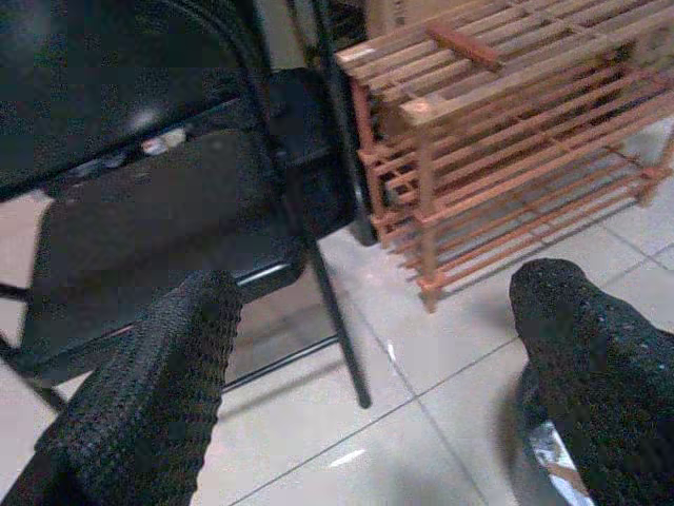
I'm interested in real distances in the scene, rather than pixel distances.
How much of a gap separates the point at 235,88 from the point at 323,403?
0.57 m

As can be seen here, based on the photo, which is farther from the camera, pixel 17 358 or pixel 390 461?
pixel 390 461

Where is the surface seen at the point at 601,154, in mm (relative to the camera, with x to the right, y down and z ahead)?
(616, -237, 972)

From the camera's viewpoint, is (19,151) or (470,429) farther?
(470,429)

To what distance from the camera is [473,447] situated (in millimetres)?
690

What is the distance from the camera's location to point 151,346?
0.221 ft

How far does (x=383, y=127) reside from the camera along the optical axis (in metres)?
0.79

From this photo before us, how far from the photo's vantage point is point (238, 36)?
347mm

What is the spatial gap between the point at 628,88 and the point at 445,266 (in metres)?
0.51

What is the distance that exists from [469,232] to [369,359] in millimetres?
357

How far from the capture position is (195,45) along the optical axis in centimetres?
36.0

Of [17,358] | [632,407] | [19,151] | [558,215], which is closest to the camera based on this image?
[632,407]

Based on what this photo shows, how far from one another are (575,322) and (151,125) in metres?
0.42

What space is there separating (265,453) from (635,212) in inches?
35.01

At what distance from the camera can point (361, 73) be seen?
2.071ft

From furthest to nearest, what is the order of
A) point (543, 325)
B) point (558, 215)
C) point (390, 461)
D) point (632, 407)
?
point (558, 215), point (390, 461), point (543, 325), point (632, 407)

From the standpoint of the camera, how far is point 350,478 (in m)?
0.70

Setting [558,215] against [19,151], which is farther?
[558,215]

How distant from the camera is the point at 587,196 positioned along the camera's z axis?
0.87 m

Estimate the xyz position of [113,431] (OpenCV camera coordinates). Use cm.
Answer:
(-2.9, 2.3, 5.7)

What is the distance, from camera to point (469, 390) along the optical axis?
2.449ft

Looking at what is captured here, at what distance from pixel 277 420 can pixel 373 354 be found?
0.696 feet

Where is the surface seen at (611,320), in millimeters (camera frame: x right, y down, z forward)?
(45, 10, 68)
